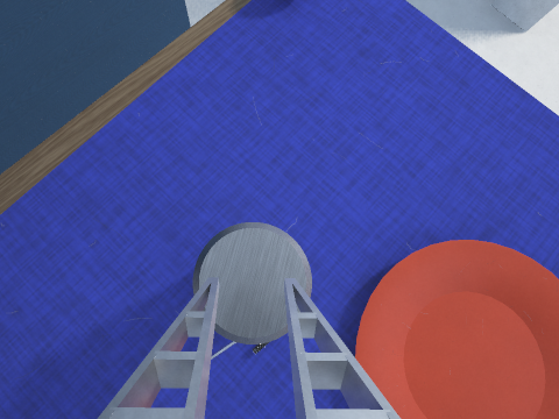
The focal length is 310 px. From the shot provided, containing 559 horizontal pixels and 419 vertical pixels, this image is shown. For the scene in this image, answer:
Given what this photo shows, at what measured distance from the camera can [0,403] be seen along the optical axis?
24.1cm

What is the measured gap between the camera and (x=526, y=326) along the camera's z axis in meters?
0.30

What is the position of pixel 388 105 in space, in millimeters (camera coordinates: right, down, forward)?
(114, -110, 338)

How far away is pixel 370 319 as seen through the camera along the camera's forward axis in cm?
27.6

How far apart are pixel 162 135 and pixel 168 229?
0.318 feet

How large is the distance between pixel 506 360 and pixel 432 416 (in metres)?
0.08

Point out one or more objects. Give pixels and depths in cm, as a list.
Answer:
- can [252,279]: 16.7 cm
- hex key [223,349]: 26.7 cm
- plate [482,339]: 29.3 cm

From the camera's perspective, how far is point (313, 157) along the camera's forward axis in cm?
31.7

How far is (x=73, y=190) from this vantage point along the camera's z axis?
28.3 centimetres

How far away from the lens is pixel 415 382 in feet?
0.92

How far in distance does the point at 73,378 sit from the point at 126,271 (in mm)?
97

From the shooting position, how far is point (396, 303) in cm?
28.4

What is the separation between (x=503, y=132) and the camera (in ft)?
1.13

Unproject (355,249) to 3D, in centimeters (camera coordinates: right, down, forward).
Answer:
(7.1, 3.8, 30.2)

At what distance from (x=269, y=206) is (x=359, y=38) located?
0.711 feet

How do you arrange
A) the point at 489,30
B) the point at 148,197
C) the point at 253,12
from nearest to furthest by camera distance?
the point at 148,197, the point at 253,12, the point at 489,30

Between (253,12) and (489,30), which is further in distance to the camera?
(489,30)
